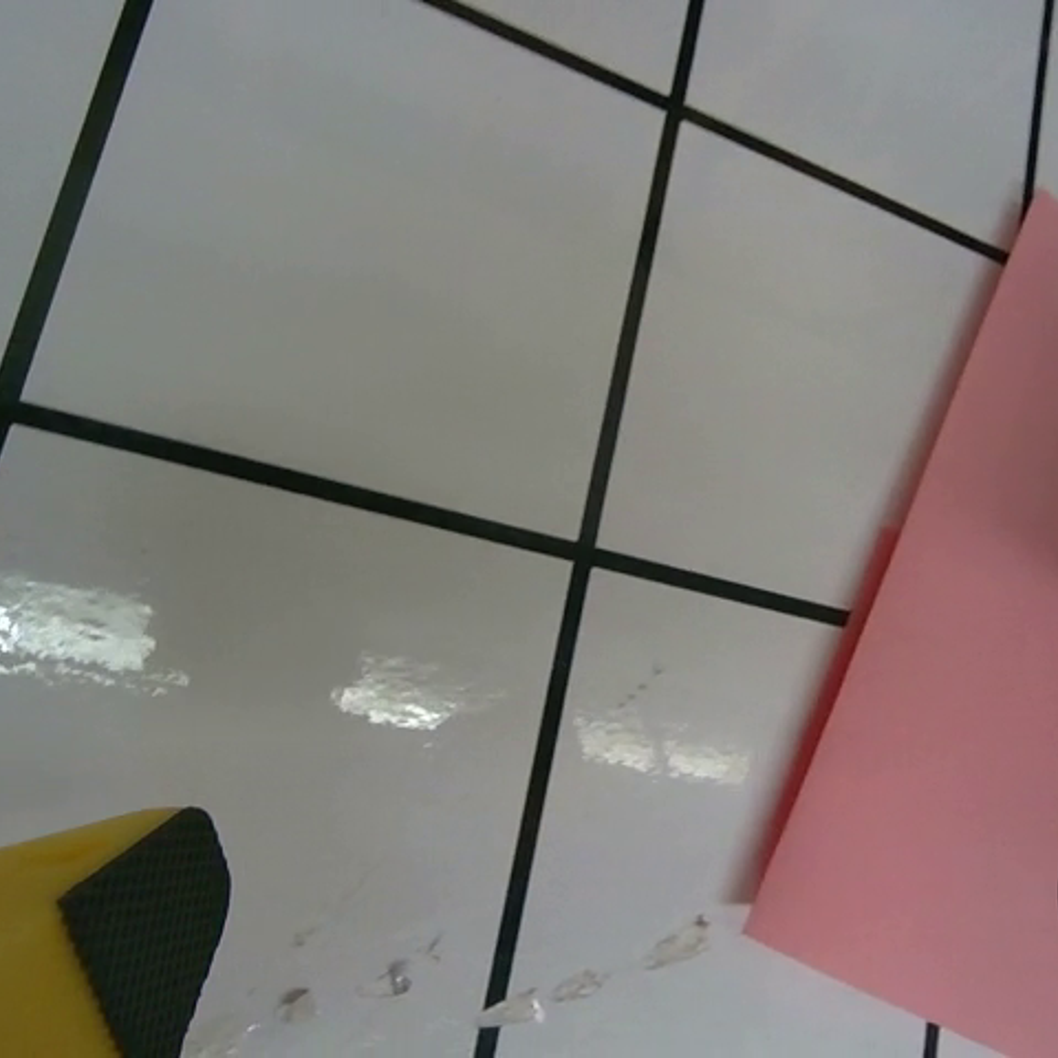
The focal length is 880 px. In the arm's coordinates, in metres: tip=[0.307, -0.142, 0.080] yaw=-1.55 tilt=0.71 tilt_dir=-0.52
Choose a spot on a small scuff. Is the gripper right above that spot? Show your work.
Small scuff: at (682, 946)
Where the gripper would land: (481, 771)
Gap right in the picture ~ 0.040 m
Gap up in the picture ~ -0.035 m
Picture right, in the arm's axes = (cos(yaw), sin(yaw)) = (cos(-1.55), sin(-1.55)) = (0.021, -1.000)
Picture up, in the arm's axes = (-sin(yaw), cos(yaw)) = (1.000, 0.021)
Move = gap right * picture right + gap up * picture up = 0.040 * (0.021, -1.000) + (-0.035) * (1.000, 0.021) = (-0.034, -0.041) m
New position = tip + move = (0.307, -0.142) + (-0.034, -0.041) = (0.273, -0.183) m
Length of the move = sqrt((-0.034)**2 + (-0.041)**2) = 0.053 m
Lined up (within 0.02 m)? 0.053 >= 0.02, so no
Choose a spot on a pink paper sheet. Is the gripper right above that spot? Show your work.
Pink paper sheet: at (1003, 699)
Where the gripper would land: (481, 771)
Gap right in the picture ~ 0.124 m
Gap up in the picture ~ 0.011 m
Picture right, in the arm's axes = (cos(yaw), sin(yaw)) = (cos(-1.55), sin(-1.55)) = (0.021, -1.000)
Picture up, in the arm's axes = (-sin(yaw), cos(yaw)) = (1.000, 0.021)
Move = gap right * picture right + gap up * picture up = 0.124 * (0.021, -1.000) + 0.011 * (1.000, 0.021) = (0.014, -0.124) m
New position = tip + move = (0.307, -0.142) + (0.014, -0.124) = (0.321, -0.266) m
Length of the move = sqrt(0.014**2 + (-0.124)**2) = 0.125 m
Lined up (within 0.02 m)? 0.125 >= 0.02, so no
